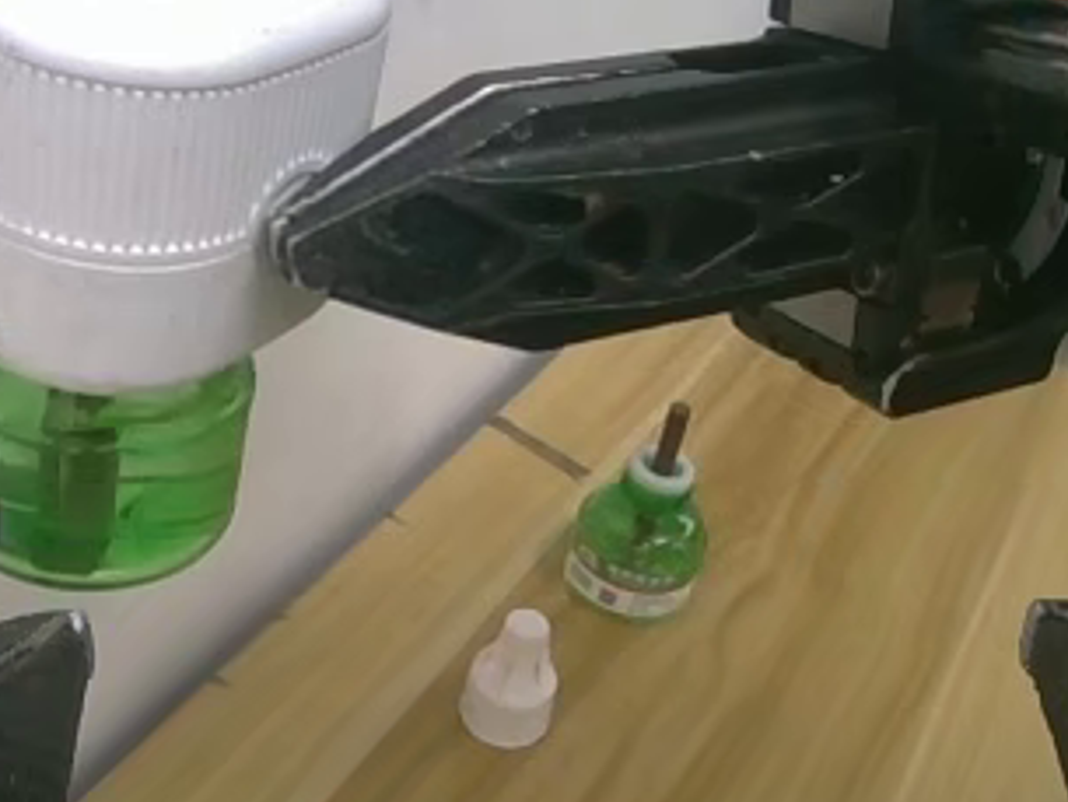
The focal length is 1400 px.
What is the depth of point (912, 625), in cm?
47.7
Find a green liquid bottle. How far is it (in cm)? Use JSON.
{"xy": [82, 450], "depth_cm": 16.9}
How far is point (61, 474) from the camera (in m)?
0.171
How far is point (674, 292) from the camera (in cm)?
15.0
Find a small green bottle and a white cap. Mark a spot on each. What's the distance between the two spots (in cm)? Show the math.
Small green bottle: pixel (635, 530), depth ≈ 44.8 cm
White cap: pixel (509, 681), depth ≈ 40.0 cm
Offset across the image ≈ 6.1 cm
Depth offset = 44.8 − 40.0 = 4.8 cm
Distance = √(offset across the image² + depth offset²) = √(6.1² + 4.8²) = 7.8 cm
